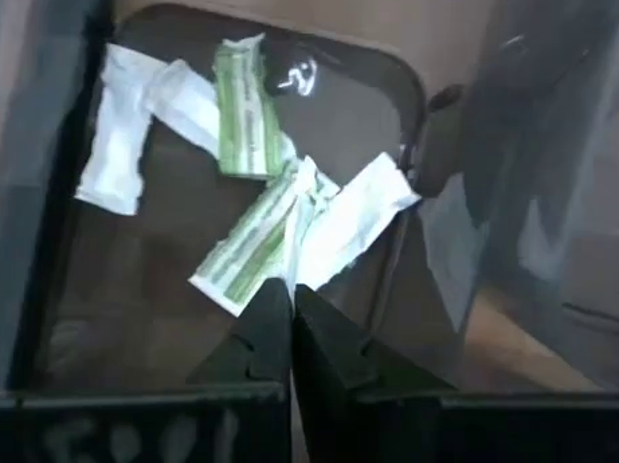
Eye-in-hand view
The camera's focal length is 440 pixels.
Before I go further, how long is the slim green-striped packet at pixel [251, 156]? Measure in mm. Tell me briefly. 51 mm.
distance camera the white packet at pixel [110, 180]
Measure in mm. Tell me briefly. Roughly 161 mm from the viewpoint.
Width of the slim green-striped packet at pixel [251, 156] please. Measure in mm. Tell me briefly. Looks like 19 mm.
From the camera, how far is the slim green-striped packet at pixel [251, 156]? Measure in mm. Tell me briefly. Approximately 158 mm.
